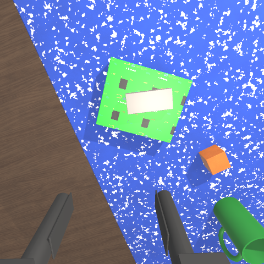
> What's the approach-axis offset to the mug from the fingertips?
Measured along the approach axis, the fingertips are short of the mug by 0.146 m.
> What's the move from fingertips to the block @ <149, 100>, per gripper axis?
The arm brings its fingertips to the block @ <149, 100> by translating the gripper 0.049 m right, 0.048 m up and 0.187 m forward.
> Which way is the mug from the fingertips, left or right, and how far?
The left/right displacement of the mug relative to the tool tip is 0.232 m right.
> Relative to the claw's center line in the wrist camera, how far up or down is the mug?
Looking through the wrist camera, the vertical separation between the gripper's forward line and the mug is 0.195 m down.
